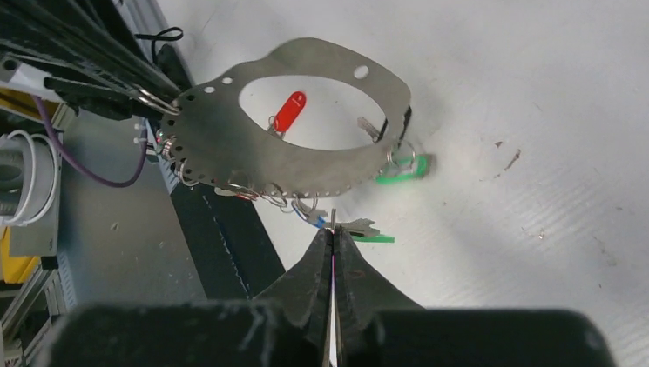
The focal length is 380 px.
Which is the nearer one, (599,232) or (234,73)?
(234,73)

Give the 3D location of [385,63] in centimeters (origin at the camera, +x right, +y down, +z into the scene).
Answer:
(5.6, -11.0, 34.2)

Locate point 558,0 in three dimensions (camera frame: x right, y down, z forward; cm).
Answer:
(16.6, -13.0, 26.2)

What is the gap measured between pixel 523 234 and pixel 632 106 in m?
0.104

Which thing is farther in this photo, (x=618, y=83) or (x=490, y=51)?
(x=490, y=51)

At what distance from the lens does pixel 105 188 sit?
2.118ft

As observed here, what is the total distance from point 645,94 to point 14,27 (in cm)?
33.1

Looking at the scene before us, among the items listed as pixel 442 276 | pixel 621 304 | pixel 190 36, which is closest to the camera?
pixel 621 304

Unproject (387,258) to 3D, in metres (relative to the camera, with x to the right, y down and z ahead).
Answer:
(0.054, 0.065, 0.319)

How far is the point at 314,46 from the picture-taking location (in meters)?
0.191

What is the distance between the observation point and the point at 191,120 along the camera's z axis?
0.658 feet

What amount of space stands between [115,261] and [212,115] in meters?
0.507

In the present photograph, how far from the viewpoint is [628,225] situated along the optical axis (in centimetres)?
22.4

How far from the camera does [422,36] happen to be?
0.323m

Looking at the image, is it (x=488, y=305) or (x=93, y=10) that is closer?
(x=93, y=10)

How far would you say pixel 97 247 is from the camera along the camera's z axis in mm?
643

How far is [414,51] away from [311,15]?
137 mm

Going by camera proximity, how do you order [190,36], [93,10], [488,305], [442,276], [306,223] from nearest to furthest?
1. [93,10]
2. [488,305]
3. [442,276]
4. [306,223]
5. [190,36]

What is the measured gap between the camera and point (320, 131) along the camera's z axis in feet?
1.243

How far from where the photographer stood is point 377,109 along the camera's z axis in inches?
13.47

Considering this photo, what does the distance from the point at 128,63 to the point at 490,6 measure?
26.2cm

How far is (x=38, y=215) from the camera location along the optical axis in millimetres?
710

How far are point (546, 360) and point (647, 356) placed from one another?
0.267 meters
